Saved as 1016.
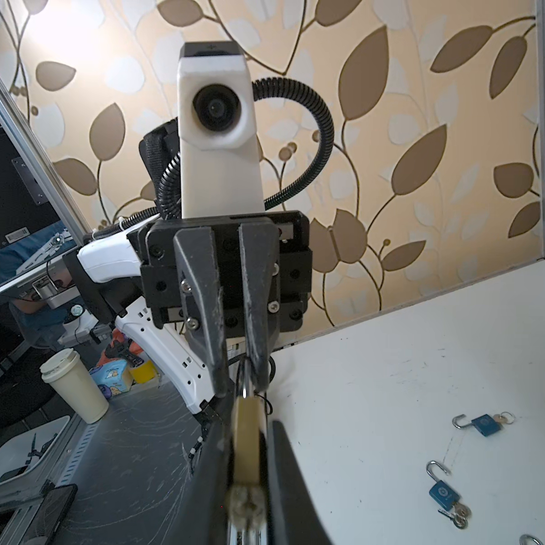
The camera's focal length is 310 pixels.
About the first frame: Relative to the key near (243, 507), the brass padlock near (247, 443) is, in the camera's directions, 0.1 centimeters to the right, 0.3 centimeters up and 1.8 centimeters forward.
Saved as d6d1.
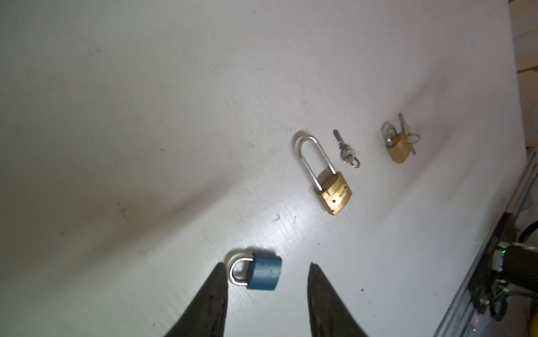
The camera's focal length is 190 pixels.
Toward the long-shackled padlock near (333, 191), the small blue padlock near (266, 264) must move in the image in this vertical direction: up.
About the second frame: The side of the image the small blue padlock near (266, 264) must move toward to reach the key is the right.
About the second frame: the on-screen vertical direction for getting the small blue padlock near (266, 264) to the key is up
